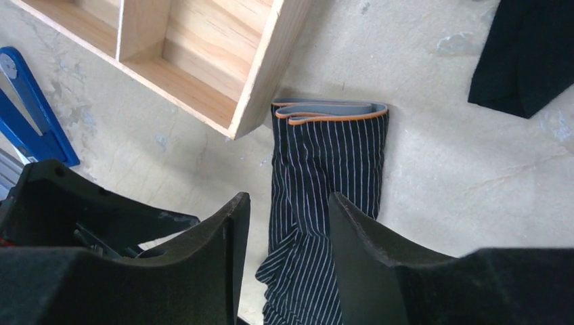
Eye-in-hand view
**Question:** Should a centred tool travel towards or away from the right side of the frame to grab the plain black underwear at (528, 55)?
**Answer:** Towards

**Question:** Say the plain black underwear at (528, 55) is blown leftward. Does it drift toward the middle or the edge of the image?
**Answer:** The middle

